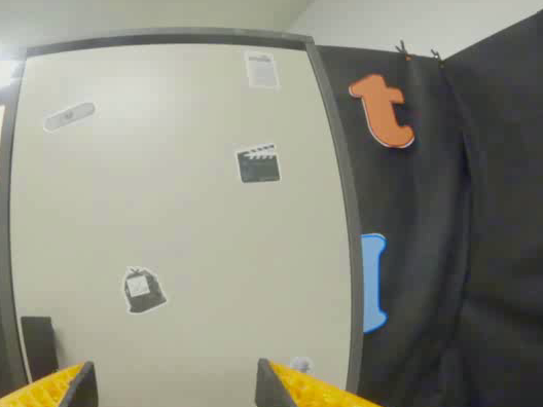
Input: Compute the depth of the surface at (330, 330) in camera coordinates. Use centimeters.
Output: 31.8 centimetres.
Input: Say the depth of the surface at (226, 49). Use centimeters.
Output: 34.8 centimetres.
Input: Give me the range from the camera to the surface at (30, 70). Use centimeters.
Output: 27.5 centimetres.
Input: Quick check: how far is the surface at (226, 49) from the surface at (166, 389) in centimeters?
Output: 41.5 centimetres.
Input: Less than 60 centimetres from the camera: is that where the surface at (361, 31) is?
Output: No.
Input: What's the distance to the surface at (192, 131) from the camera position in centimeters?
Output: 31.3 centimetres.
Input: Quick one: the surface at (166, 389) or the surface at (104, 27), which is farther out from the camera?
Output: The surface at (104, 27).
